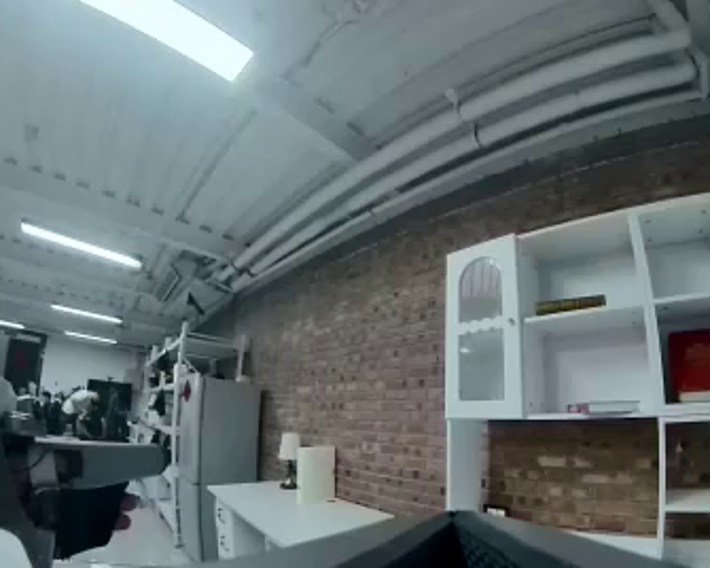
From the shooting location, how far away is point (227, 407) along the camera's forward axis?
254.9 cm

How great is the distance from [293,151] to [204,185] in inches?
35.68

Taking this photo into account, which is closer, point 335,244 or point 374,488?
point 374,488

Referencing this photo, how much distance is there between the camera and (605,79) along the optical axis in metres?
1.064

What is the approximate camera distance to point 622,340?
0.839 m

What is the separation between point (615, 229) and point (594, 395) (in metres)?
0.594

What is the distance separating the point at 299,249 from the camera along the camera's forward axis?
2653mm

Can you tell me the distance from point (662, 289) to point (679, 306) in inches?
9.23

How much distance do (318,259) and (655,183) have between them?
2.342 m

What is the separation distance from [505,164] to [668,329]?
1.193m

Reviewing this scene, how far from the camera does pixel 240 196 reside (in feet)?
9.145

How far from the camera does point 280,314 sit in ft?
9.857

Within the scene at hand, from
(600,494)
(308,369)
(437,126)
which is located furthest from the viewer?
(308,369)

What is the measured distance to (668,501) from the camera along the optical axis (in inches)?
17.45

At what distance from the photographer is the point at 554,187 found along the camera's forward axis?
133.8 centimetres

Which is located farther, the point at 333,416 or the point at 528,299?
the point at 333,416

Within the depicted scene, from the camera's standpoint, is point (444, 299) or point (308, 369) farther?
point (308, 369)

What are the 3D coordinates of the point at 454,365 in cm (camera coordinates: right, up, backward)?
(34.5, -28.4, -107.3)

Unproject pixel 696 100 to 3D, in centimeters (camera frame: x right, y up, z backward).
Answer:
(141.1, 97.8, -89.2)

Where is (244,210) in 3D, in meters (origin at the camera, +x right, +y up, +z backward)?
(-0.974, 0.650, -2.984)

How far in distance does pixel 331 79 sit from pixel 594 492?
231.3cm

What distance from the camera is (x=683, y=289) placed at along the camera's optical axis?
72.7cm

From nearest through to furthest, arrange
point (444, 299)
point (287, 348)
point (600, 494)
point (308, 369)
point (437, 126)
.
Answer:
point (600, 494) → point (437, 126) → point (444, 299) → point (308, 369) → point (287, 348)
